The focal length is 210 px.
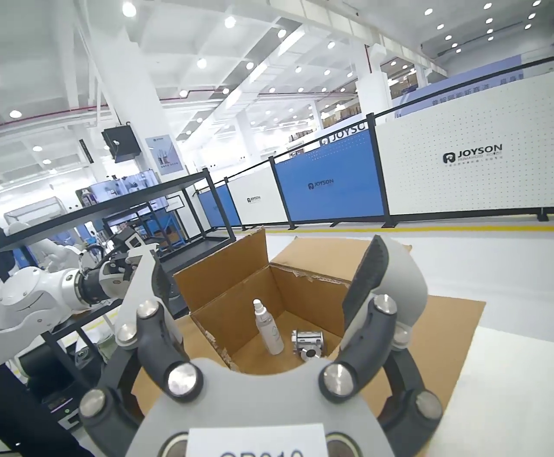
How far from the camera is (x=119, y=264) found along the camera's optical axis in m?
0.328

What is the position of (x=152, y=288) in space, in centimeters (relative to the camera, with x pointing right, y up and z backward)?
(-5.1, -2.7, -8.9)

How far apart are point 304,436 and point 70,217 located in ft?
2.847

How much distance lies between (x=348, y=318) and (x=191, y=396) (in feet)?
0.212

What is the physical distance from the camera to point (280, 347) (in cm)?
45.2

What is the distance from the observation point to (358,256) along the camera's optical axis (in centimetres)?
39.8

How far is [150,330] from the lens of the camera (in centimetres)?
7.1

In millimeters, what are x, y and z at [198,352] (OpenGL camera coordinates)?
(-111, -193, -314)

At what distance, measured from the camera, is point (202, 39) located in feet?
12.884

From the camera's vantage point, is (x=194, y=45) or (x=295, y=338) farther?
(x=194, y=45)

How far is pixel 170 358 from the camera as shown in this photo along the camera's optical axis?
0.210ft

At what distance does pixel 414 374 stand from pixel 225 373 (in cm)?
6.5

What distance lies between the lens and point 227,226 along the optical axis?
1006 millimetres

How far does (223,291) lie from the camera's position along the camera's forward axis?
48.5cm

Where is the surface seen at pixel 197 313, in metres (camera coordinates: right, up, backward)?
(-0.155, -0.183, -0.433)

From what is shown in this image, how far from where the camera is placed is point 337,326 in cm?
43.4

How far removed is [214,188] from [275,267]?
57.2 centimetres

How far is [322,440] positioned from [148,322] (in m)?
0.064

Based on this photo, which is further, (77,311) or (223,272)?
(223,272)

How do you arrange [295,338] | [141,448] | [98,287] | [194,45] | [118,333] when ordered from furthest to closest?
[194,45] > [295,338] > [98,287] > [118,333] > [141,448]

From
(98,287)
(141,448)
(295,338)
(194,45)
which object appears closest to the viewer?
(141,448)

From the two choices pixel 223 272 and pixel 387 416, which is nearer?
pixel 387 416

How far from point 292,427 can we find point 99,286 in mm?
407
